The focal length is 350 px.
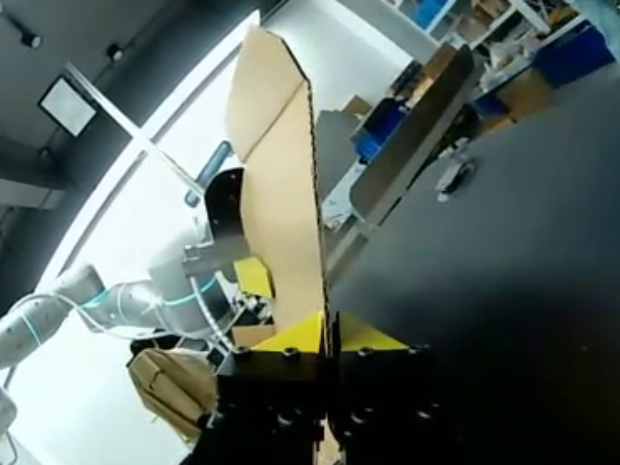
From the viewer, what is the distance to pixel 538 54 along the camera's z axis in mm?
1815

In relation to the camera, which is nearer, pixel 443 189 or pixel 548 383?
pixel 548 383

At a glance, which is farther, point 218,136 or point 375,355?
point 218,136

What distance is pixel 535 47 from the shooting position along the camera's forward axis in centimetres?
191.5

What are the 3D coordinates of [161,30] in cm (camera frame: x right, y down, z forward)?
(-166.4, -211.4, 311.7)

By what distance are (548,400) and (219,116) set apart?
3.618 m

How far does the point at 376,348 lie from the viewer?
0.300 feet

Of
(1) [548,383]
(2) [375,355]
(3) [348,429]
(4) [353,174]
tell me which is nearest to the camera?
(3) [348,429]

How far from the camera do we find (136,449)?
307.6cm

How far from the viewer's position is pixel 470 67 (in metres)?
2.037

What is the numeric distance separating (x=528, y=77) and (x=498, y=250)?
5.691 ft

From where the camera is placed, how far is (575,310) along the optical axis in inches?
7.31

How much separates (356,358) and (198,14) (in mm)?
4070

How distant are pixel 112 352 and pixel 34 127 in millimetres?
2412

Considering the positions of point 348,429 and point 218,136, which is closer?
point 348,429

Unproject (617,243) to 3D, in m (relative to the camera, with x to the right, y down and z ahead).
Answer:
(0.215, 0.016, 0.178)

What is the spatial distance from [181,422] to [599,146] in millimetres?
2606

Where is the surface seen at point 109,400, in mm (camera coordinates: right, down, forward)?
(-2175, 1874, 3059)

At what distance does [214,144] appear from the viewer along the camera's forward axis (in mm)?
3365

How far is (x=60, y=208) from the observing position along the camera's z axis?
3192 millimetres

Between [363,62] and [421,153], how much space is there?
6.251 ft

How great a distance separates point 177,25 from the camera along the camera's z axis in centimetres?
313.9

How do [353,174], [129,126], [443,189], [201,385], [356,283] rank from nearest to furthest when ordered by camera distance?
[443,189] < [356,283] < [129,126] < [201,385] < [353,174]
